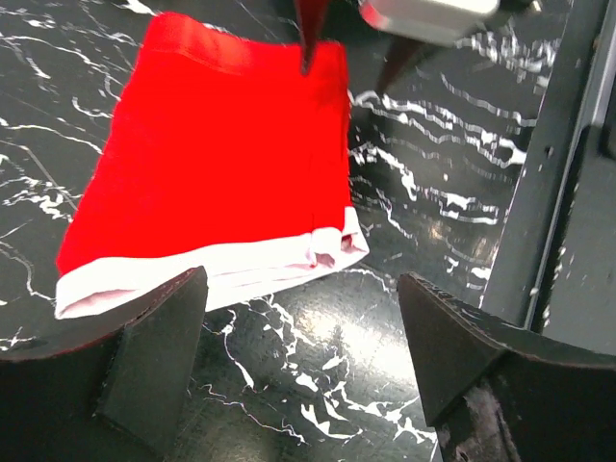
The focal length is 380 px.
1. What's the distance to the spot at column 447, row 149 from the camera position in mm?
297mm.
2. What's the distance to the spot at column 385, row 362 from the camera position in mm?
242mm.
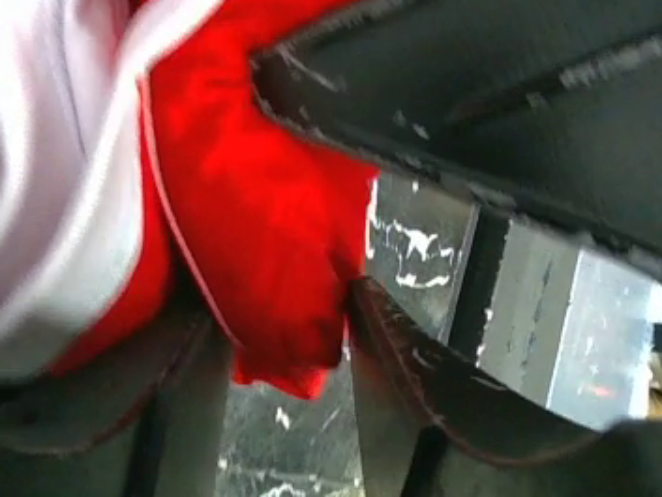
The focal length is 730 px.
3. What's the distance to the spot at column 392, row 214 from the camera position in mm?
222mm.
4. What's the distance to the spot at column 130, row 424 from the camera position in mm?
71mm.
